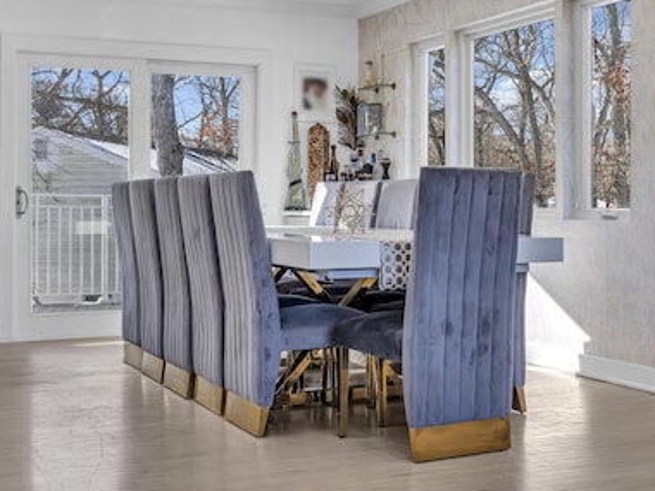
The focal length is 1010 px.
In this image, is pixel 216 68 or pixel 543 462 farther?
pixel 216 68

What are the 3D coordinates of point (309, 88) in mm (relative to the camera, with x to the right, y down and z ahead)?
(-139, -1218, 7863)

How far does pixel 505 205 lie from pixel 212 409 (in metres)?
1.68

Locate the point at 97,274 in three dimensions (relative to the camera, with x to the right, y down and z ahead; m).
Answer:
(-1.65, 0.21, 7.34)

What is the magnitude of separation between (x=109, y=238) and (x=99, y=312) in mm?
535

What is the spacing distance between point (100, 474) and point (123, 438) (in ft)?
1.79

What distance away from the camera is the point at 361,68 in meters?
8.00

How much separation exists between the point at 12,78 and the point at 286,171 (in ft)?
6.83

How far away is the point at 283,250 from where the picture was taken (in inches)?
161

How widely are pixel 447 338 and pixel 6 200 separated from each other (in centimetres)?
436

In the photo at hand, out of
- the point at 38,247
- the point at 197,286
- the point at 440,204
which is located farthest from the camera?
the point at 38,247

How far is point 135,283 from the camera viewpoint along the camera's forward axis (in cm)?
574

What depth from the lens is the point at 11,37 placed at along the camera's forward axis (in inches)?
276

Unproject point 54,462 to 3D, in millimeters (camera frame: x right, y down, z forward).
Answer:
(-953, 759, 3597)

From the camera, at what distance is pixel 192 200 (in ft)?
14.5

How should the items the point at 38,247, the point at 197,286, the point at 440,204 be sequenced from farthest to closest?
the point at 38,247 > the point at 197,286 > the point at 440,204

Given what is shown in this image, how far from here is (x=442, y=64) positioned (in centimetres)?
714

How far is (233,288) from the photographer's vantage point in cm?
415

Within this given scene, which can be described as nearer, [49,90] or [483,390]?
[483,390]

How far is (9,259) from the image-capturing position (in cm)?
703

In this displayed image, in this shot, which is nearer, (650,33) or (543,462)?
(543,462)

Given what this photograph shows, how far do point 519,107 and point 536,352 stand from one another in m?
1.54

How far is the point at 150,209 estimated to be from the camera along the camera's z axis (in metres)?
5.17
